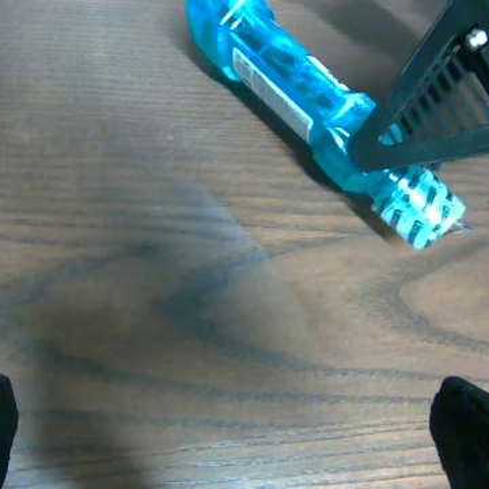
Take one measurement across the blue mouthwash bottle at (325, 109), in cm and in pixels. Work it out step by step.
Physical size ≈ 3.2 cm
Opposite edges: (300, 136), (347, 87)
Size in pixels = √((347 − 300)² + (136 − 87)²) = 68 px
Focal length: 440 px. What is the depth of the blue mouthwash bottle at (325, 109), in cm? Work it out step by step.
Depth = focal length × physical size ÷ size in pixels = 440 × 3.2 ÷ 68 = 20.7 cm
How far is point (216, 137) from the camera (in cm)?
25.8
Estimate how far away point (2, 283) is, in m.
0.21
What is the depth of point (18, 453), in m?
0.18
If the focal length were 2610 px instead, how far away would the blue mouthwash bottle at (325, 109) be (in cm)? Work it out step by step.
Depth = focal length × physical size ÷ size in pixels = 2610 × 3.2 ÷ 68 = 122.8 cm
